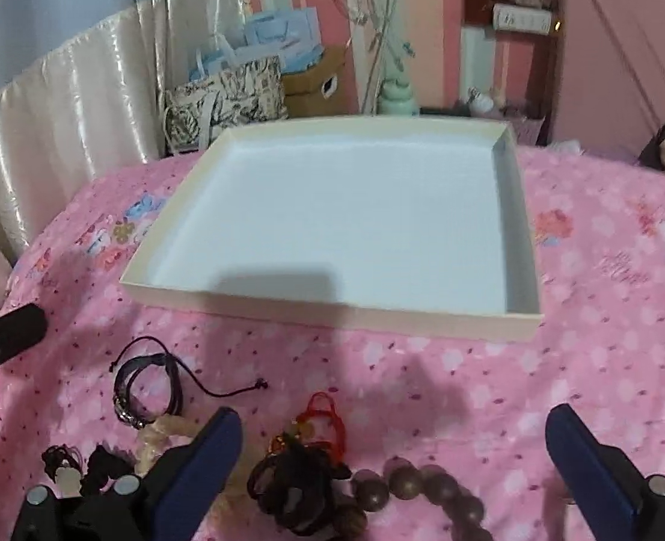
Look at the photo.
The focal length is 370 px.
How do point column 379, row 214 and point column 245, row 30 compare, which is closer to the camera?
point column 379, row 214
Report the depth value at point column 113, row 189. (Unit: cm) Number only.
46.7
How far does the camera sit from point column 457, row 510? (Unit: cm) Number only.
15.7
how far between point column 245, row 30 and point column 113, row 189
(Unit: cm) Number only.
64.9
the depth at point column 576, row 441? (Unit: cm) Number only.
7.3
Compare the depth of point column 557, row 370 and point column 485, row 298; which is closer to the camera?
point column 557, row 370
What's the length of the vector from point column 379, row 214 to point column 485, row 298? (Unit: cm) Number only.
12.0
